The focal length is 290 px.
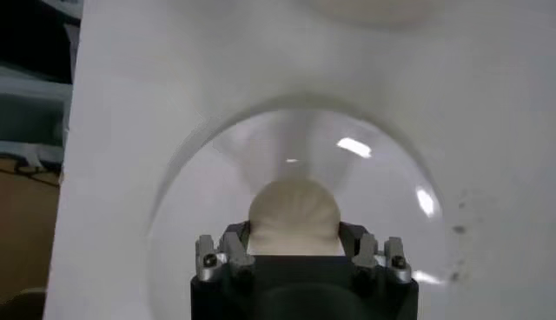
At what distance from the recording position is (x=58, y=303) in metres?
0.281

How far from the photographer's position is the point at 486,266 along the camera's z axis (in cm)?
34.1

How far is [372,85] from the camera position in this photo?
0.324 m

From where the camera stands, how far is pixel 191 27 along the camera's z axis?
29.9 cm

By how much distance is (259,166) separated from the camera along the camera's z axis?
0.297 m

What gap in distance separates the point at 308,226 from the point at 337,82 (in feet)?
0.571

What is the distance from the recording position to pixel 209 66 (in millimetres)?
302

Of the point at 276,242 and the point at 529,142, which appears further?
the point at 529,142

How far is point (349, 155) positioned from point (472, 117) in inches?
6.53

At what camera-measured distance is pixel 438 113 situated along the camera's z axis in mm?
334

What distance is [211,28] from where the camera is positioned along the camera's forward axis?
0.991 ft

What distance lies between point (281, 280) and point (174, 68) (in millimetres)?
248

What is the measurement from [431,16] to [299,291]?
35.0 cm

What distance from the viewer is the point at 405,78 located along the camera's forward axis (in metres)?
0.329

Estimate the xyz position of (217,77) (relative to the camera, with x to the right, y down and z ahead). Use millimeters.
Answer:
(-68, -89, 302)

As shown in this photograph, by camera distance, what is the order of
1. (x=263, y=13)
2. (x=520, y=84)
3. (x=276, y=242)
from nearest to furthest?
(x=276, y=242)
(x=263, y=13)
(x=520, y=84)

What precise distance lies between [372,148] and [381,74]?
0.295 feet

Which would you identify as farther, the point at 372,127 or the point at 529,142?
the point at 529,142

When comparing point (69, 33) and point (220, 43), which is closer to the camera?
point (220, 43)

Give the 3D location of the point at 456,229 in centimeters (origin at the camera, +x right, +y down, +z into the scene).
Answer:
(20.9, 8.1, 33.6)

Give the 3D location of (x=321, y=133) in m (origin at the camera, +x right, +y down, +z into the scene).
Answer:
(0.042, -0.029, 0.298)

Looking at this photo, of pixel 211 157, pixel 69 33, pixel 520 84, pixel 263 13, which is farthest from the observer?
pixel 69 33

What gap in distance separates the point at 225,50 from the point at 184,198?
0.161 meters
